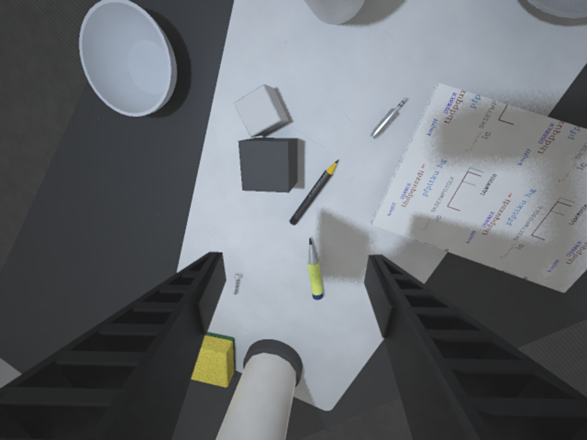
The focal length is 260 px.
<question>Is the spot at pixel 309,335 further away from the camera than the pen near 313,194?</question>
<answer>Yes.</answer>
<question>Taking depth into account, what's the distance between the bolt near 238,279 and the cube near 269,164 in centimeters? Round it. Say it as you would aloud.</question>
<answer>Eighteen centimetres.</answer>
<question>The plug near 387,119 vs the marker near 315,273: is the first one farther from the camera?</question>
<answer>No.</answer>
